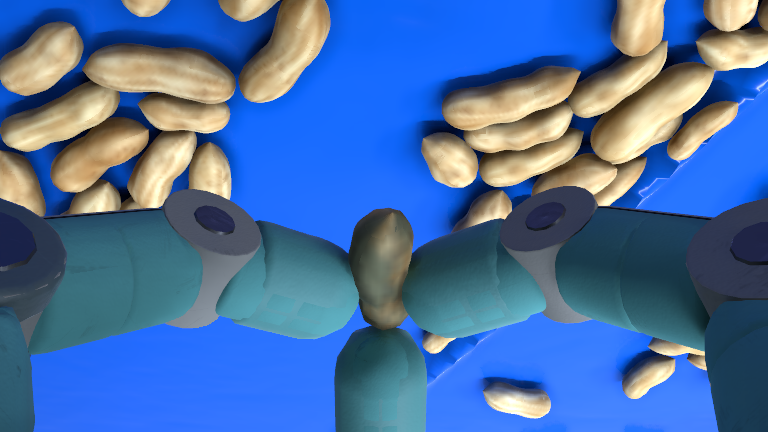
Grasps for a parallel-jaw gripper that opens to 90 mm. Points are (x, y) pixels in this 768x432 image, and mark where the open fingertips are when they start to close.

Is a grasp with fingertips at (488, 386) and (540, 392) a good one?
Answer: No

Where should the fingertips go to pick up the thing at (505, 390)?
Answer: [[467, 384], [559, 394]]

